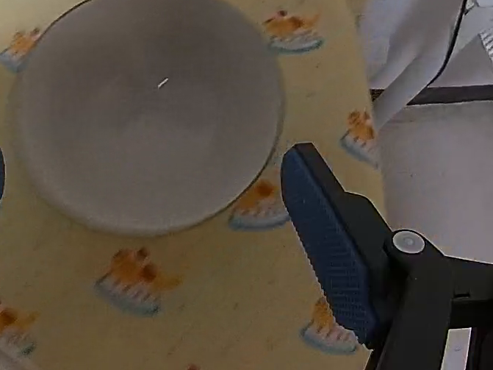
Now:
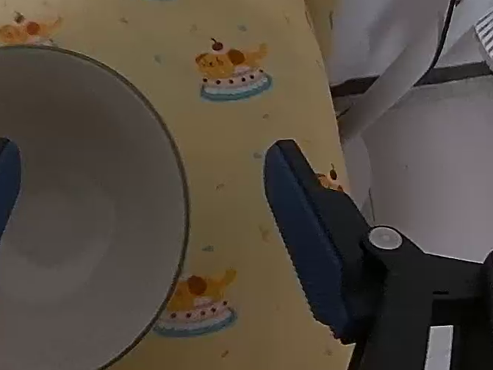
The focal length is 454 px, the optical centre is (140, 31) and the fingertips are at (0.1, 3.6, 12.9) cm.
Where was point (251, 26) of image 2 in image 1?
[308, 0]
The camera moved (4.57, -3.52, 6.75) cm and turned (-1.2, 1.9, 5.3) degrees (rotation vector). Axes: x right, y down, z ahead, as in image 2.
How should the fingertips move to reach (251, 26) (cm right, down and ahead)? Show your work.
Match in image 1: (308, 0)
Lens distortion: small
With the camera's turn undone = (308, 0) rotated by (1.2, -1.9, -5.3) degrees = (287, -24)
Parallax in y = -24 - 26 = -50 px
Pixels from centre = -24 - 31 = -55 px
Depth = (focal length * move down - pixels from centre * move ahead) / parallax = (454 * (-3.52) - (-55) * 6.75) / (-50) = (-1598.08 - (-371.25)) / (-50) = -1226.83 / (-50) = 24.5 cm
Right of the camera = (x - centre x) * depth / focal length = (251 - 140) * 24.5 / 454 = 6.0 cm
Down from the camera = (y - centre y) * depth / focal length = (26 - 31) * 24.5 / 454 = -0.3 cm
Offset = (right, down, depth) - fingertips = (6.0, -0.3, 24.5) - (0.1, 3.6, 12.9) = (5.9, -3.9, 11.6) cm
If I closed now, would that point be between the fingertips? no
